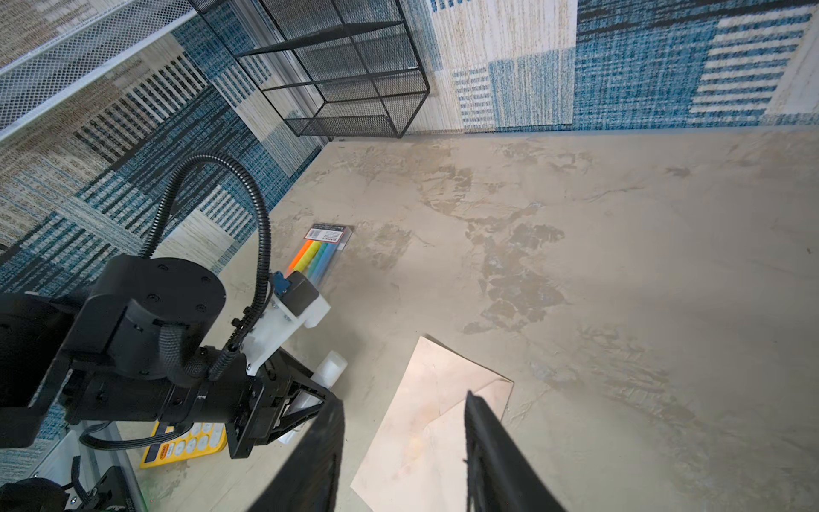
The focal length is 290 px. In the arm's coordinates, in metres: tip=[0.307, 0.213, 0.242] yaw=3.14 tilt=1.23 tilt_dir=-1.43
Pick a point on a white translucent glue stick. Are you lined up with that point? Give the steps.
White translucent glue stick: pixel (329, 366)
Going straight down, the gripper lands at: (501, 484)
Error right in the picture ~ -0.159 m
Error up in the picture ~ 0.104 m
Picture right, in the arm's axes = (cos(yaw), sin(yaw)) = (cos(3.14), sin(3.14)) = (-1.000, 0.002)
Picture up, in the arm's axes = (-sin(yaw), cos(yaw)) = (-0.002, -1.000)
Move = error right * picture right + error up * picture up = -0.159 * (-1.000, 0.002) + 0.104 * (-0.002, -1.000) = (0.159, -0.104) m
Goal = tip + move = (0.307, 0.213) + (0.159, -0.104) = (0.466, 0.109) m
Length of the move = sqrt(0.159**2 + (-0.104)**2) = 0.190 m
Lined up (within 0.02 m)? 0.190 >= 0.02, so no
